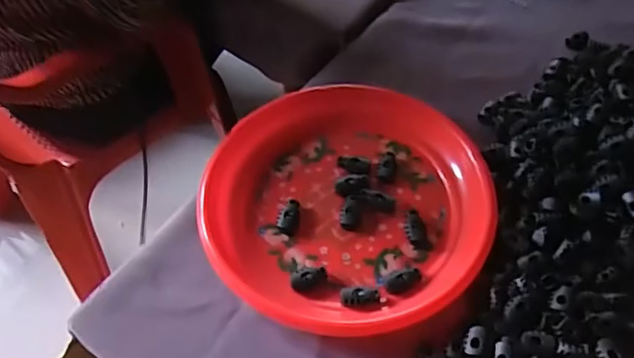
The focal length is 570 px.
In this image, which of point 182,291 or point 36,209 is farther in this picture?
point 36,209

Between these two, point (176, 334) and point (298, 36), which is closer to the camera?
point (176, 334)

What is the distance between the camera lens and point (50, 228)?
34.72 inches

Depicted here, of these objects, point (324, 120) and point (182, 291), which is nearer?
point (182, 291)

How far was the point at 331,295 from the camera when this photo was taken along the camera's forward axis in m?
0.43

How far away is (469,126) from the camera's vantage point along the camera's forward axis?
522mm

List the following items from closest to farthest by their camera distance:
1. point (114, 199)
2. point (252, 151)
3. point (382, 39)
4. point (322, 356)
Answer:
point (322, 356), point (252, 151), point (382, 39), point (114, 199)

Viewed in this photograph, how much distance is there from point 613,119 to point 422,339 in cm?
24.3

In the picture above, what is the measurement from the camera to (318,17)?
0.62 meters

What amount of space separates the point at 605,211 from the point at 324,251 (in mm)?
219

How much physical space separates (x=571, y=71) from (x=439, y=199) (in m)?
0.19

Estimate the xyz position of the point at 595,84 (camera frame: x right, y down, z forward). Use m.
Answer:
(0.251, -0.085, 0.513)

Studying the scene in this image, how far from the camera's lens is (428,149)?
50.0cm

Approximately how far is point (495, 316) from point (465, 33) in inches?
12.47

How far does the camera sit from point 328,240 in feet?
1.50

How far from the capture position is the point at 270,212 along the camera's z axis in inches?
18.76

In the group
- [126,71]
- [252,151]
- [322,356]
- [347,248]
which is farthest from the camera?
[126,71]

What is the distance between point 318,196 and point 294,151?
0.189 feet

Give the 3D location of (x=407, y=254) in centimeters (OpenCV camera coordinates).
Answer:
(7.1, 5.9, 45.0)

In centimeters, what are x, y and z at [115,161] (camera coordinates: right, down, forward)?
(-28.5, -2.5, 80.8)

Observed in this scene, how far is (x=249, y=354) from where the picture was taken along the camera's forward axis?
41.1 cm

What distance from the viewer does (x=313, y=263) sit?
0.45m

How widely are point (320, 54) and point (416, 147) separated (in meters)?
0.18
